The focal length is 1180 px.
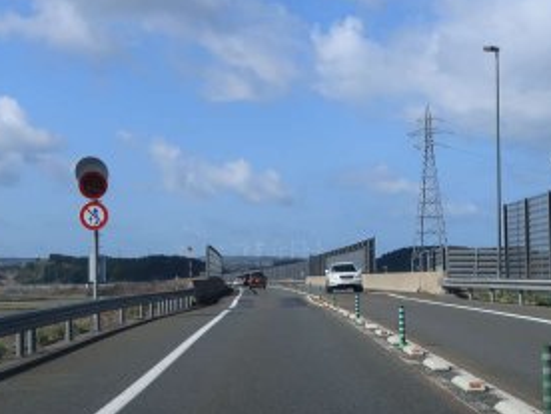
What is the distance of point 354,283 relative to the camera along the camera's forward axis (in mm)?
73235

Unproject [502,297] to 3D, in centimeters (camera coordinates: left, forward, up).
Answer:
(-956, 5032, -381)

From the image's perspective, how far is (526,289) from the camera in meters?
42.8

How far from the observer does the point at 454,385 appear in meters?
15.4

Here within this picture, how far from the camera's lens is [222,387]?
1555cm

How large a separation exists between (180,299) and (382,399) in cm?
3235

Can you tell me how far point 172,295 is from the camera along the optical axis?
43.1 meters

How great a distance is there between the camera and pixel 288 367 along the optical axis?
18.5 m

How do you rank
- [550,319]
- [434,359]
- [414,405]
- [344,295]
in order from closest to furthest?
[414,405]
[434,359]
[550,319]
[344,295]

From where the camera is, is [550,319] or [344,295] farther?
[344,295]

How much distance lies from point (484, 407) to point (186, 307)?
1432 inches

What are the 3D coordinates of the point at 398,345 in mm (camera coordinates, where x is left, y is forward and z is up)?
(-2313, 22370, -2604)

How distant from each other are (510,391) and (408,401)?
1.67 meters

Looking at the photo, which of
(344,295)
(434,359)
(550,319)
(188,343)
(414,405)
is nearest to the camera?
(414,405)

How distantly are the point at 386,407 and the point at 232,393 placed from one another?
2.37 m

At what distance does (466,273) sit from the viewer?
6759cm

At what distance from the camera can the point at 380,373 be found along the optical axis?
1730 cm

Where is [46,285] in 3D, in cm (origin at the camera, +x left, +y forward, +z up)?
(1416, 7245, -483)

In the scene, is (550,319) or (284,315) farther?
(284,315)

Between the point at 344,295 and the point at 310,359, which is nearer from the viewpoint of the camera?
the point at 310,359

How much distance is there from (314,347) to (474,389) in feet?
27.9

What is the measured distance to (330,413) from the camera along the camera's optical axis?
1277cm

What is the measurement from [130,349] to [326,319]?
13025mm
